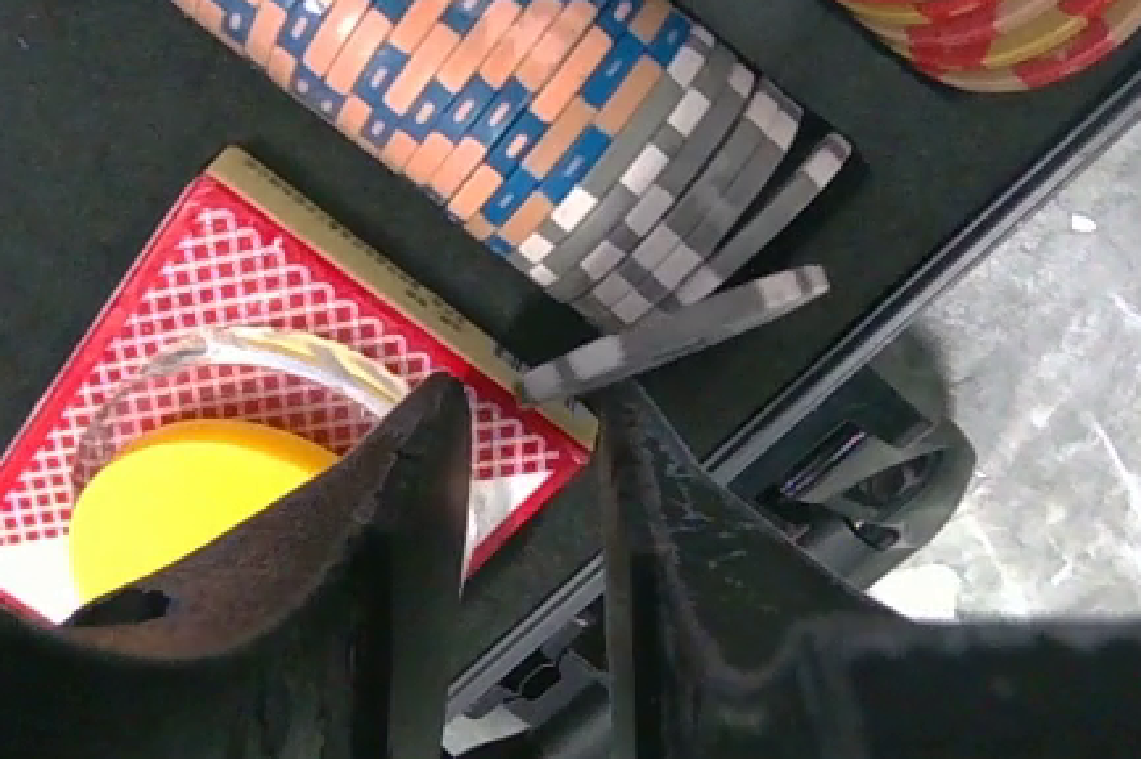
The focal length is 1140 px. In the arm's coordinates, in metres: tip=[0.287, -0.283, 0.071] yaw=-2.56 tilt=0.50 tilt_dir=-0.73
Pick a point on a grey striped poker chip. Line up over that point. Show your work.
Grey striped poker chip: at (675, 336)
Where the gripper would land: (535, 390)
Error right in the picture ≈ 0.018 m
Error up in the picture ≈ 0.013 m
Picture right, in the arm's axes = (cos(yaw), sin(yaw)) = (cos(-2.56), sin(-2.56)) = (-0.836, -0.549)
Picture up, in the arm's axes = (-sin(yaw), cos(yaw)) = (0.549, -0.836)
Move = error right · picture right + error up · picture up = 0.018 · (-0.836, -0.549) + 0.013 · (0.549, -0.836) = (-0.008, -0.021) m
Goal = tip + move = (0.287, -0.283) + (-0.008, -0.021) = (0.279, -0.304) m
Distance to move = √((-0.008)² + (-0.021)²) = 0.022 m
Lined up before moving (within 0.02 m)? 0.022 ≥ 0.02, so no
